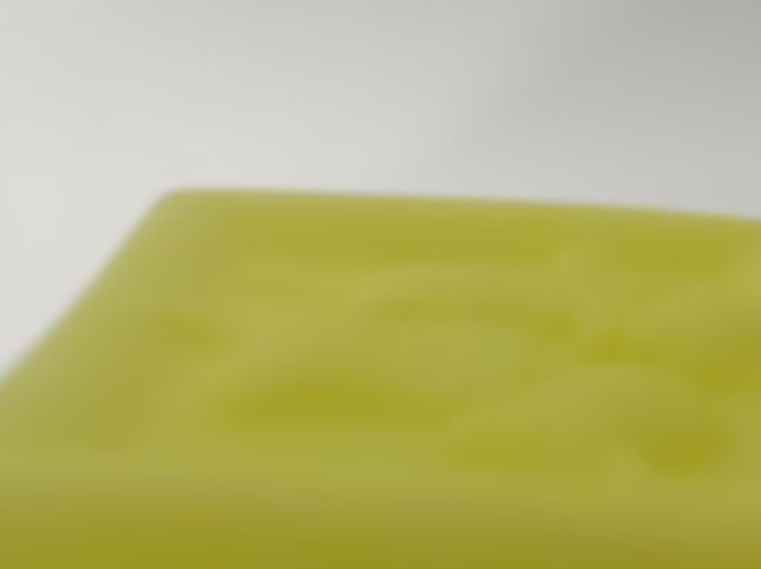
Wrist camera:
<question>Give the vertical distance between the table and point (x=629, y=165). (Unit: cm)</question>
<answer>0.0 centimeters.</answer>
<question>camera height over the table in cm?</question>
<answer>27.1 centimeters.</answer>
